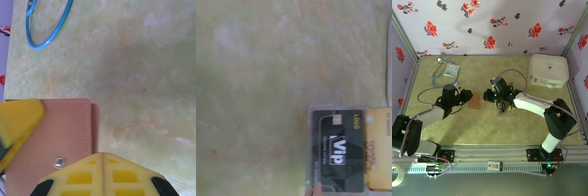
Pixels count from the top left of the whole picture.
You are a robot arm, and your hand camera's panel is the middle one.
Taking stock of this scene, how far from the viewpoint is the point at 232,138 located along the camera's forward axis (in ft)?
0.671

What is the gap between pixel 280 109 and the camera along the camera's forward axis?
0.830 feet

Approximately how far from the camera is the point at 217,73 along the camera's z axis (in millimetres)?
203

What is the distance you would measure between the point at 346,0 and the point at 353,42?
0.207 ft

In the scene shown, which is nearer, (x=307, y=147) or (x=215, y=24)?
(x=215, y=24)

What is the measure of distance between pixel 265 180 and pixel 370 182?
4.57 inches

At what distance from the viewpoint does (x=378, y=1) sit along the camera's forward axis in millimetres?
522

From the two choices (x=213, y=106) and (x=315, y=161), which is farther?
(x=315, y=161)

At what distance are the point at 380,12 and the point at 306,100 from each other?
0.330 meters

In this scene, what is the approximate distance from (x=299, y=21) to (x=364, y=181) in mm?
186

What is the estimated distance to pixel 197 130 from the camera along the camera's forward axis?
183 mm

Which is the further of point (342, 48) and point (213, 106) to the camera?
point (342, 48)

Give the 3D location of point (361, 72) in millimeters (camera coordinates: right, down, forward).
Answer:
(106, -39, 411)

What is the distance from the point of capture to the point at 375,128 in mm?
280

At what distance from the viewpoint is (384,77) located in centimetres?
49.6

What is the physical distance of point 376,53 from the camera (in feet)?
1.560

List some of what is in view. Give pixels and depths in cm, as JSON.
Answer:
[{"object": "credit cards", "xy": [374, 154], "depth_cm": 27.4}]

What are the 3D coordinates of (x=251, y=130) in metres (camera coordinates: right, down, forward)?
(-0.035, 0.028, 0.220)
